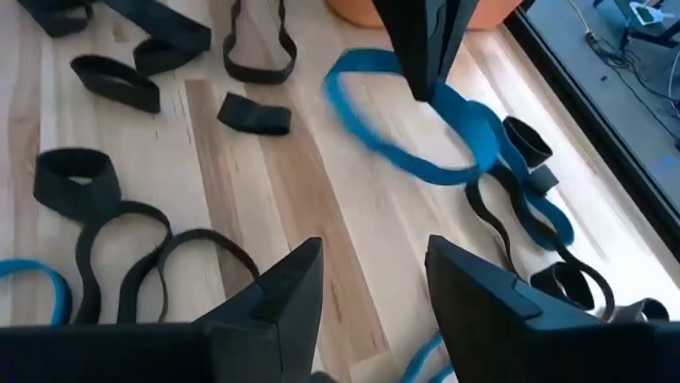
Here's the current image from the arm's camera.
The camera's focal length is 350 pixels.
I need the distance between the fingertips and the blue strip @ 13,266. 7.5 inches
